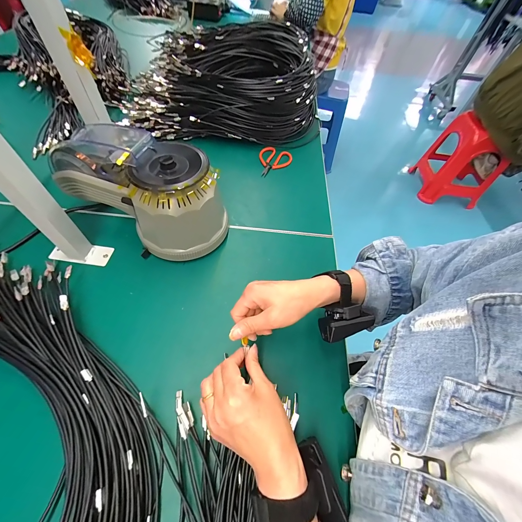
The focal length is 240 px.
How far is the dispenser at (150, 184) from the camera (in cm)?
42.2
